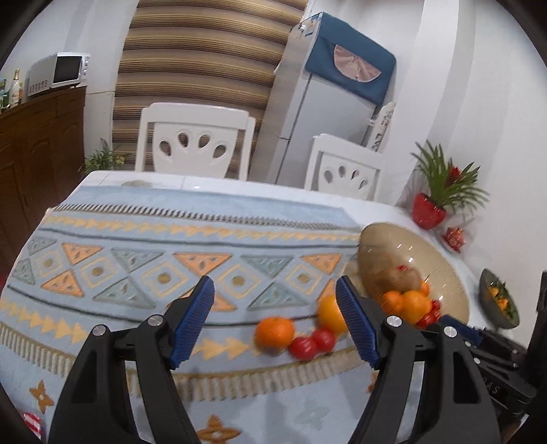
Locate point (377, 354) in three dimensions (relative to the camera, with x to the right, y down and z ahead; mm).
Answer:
(38, 47, 60)

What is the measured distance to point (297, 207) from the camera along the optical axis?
0.515m

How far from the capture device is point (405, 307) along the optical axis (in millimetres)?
262

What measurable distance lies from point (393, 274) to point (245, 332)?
236mm

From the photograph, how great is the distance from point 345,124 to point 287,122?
1.158ft

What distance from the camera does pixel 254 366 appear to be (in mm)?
190

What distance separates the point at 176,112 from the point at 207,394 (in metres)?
0.667

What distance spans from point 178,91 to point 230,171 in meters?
0.840

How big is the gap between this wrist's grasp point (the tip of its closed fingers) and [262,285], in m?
0.163

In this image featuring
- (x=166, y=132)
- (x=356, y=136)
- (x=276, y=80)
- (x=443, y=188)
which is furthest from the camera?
(x=276, y=80)

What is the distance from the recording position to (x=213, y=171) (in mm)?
646

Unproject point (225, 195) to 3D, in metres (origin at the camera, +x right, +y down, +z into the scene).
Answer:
(-0.109, -0.069, 0.469)

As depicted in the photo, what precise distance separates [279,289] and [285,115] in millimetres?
1017

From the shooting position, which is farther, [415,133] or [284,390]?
[415,133]

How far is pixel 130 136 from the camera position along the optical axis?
1346mm

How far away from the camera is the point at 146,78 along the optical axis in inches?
43.61

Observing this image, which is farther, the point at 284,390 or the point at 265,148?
the point at 265,148

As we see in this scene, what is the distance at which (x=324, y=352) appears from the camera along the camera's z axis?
8.71 inches

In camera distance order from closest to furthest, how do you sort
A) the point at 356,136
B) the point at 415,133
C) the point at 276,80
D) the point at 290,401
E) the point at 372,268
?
the point at 290,401
the point at 372,268
the point at 415,133
the point at 356,136
the point at 276,80

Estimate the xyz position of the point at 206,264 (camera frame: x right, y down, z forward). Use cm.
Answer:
(-9.4, 5.5, 28.3)

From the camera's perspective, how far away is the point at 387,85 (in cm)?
93.8

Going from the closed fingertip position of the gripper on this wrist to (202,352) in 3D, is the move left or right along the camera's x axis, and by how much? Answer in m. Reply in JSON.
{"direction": "left", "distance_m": 0.076}

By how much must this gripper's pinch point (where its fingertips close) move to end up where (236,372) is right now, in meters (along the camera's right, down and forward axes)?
(-0.039, 0.118, 0.049)

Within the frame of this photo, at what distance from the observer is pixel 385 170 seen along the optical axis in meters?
0.855

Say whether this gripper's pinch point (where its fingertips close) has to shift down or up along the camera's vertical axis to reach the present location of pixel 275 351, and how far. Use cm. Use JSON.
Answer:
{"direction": "down", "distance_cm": 11.0}

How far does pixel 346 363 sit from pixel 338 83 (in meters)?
1.212

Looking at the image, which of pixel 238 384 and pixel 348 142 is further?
pixel 348 142
